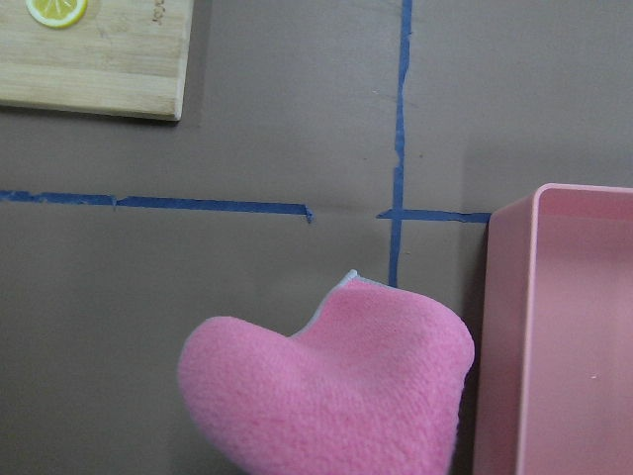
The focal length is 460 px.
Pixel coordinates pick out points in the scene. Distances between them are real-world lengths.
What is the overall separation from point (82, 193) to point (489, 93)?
404mm

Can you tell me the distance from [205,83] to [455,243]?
0.287 meters

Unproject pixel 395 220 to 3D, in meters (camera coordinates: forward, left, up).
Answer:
(0.441, -0.075, 0.015)

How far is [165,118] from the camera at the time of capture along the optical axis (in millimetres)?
430

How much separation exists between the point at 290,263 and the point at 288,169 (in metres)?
0.090

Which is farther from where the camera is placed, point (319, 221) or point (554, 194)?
point (319, 221)

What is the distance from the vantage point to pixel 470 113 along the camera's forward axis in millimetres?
449

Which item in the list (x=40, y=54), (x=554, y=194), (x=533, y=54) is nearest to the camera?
(x=554, y=194)

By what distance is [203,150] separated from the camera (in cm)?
43.7

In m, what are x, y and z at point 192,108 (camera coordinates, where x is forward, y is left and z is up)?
(0.438, 0.120, 0.122)

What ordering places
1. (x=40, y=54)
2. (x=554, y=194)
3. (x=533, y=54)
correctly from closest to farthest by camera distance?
(x=554, y=194) → (x=40, y=54) → (x=533, y=54)

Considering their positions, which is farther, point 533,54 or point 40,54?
point 533,54

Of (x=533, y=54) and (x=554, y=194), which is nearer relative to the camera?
(x=554, y=194)

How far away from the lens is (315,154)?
0.441 metres

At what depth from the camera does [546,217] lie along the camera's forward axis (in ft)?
1.457

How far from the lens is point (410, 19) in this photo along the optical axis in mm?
451

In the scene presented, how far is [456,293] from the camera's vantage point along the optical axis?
440 millimetres

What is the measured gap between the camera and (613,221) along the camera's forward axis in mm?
447

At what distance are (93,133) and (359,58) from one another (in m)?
0.265

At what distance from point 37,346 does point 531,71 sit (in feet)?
1.785

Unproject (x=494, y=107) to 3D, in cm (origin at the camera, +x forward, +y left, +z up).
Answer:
(45.1, -17.4, 12.7)

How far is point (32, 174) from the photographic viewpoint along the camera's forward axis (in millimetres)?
431

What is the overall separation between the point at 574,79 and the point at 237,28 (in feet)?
1.105
